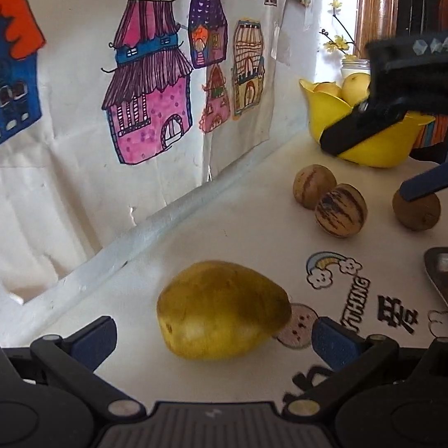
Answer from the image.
(1) Would panning the wrist camera slightly left bring the yellow bowl at column 387, row 149 nearer the image centre?
1. yes
2. no
Solution: 2.
(2) To set a sponge in the same half of the image as the part of the yellow bowl at column 387, row 149, should the robot put it in the left or right half?
1. right
2. left
Solution: 1.
